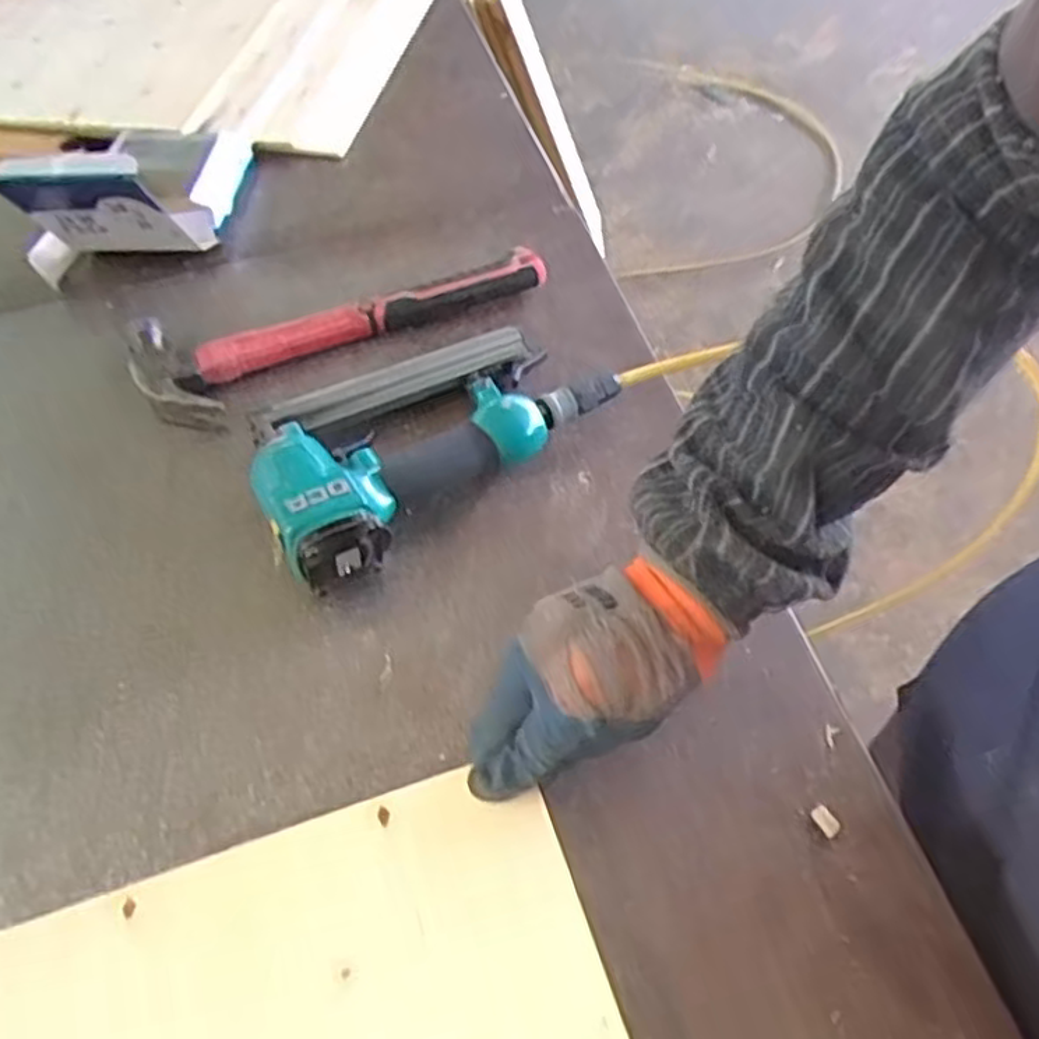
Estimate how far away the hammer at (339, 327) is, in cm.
71.2
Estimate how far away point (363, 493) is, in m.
0.584
